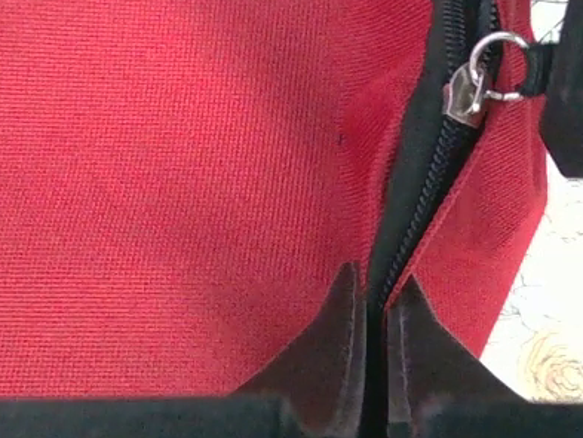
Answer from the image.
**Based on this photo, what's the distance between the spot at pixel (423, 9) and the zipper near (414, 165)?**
Around 0.057 m.

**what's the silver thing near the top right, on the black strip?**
It's a metal zipper slider with a ring on it.

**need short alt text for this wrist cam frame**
Gripper at a red fabric item with black zipper

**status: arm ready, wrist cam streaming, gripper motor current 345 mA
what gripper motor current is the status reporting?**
The gripper motor current is 345 mA.

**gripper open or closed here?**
Mostly closed, fingers nearly together

